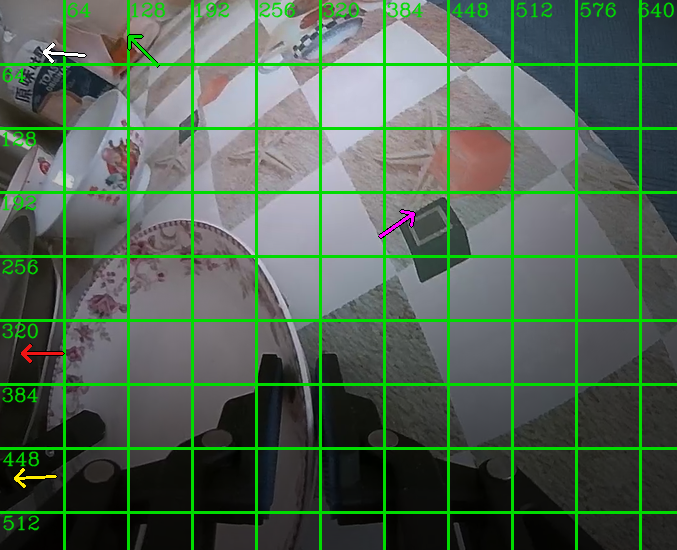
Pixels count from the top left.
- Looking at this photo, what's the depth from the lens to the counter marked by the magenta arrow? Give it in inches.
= 5.3
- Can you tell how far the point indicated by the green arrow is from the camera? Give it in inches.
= 14.2
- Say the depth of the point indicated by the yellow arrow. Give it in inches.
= 3.9
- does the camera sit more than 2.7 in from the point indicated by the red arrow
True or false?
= True.
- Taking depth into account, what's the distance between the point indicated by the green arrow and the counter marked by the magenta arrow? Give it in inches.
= 18.0
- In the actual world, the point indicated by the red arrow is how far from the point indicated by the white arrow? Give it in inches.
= 15.6
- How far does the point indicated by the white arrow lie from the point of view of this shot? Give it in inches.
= 12.2
